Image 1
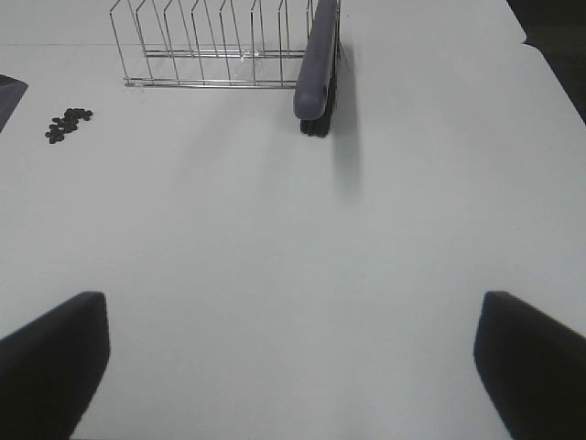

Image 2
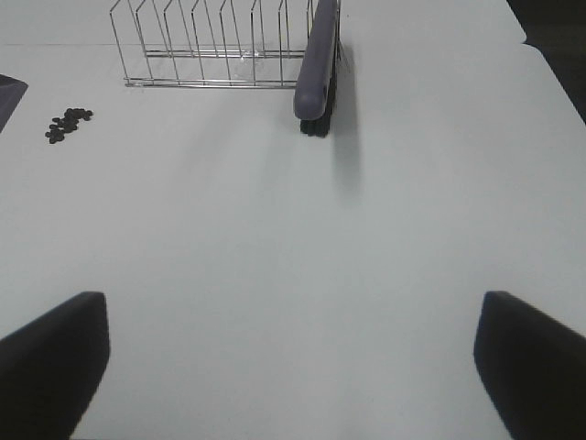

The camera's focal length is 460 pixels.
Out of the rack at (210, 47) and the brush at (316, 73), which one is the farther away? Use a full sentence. Comparing the rack at (210, 47) with the brush at (316, 73), the object at greater depth is the rack.
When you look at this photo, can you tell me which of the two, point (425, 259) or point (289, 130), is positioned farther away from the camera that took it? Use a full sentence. Of point (425, 259) and point (289, 130), the one farther from the camera is point (289, 130).
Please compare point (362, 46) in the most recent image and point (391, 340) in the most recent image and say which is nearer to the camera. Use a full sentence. Point (362, 46) in the most recent image and point (391, 340) in the most recent image differ in depth, and the closer of them is point (391, 340) in the most recent image.
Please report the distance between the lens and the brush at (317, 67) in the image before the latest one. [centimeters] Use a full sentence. The camera is separated from the brush at (317, 67) in the image before the latest one by 43.3 cm.
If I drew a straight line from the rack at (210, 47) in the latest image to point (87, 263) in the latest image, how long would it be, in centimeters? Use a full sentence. The segment joining the rack at (210, 47) in the latest image and point (87, 263) in the latest image has a length of 42.6 cm.
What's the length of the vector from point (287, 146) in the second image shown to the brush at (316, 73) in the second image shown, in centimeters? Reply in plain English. Straight-line distance, point (287, 146) in the second image shown to the brush at (316, 73) in the second image shown: 14.7 cm.
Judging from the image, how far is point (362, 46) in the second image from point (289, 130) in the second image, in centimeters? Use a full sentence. Point (362, 46) in the second image and point (289, 130) in the second image are 23.4 cm apart.
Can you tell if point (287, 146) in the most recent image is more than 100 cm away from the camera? no
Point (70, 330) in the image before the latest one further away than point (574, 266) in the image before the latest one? no
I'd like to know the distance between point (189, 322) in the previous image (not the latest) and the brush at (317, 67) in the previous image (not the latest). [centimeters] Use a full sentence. Measured in 3D, the distance from point (189, 322) in the previous image (not the latest) to the brush at (317, 67) in the previous image (not the latest) is 25.9 cm.
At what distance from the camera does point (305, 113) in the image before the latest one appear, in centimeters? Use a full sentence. Relative to the camera, point (305, 113) in the image before the latest one sits at a depth of 39.7 cm.
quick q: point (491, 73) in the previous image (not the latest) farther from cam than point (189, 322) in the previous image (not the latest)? yes
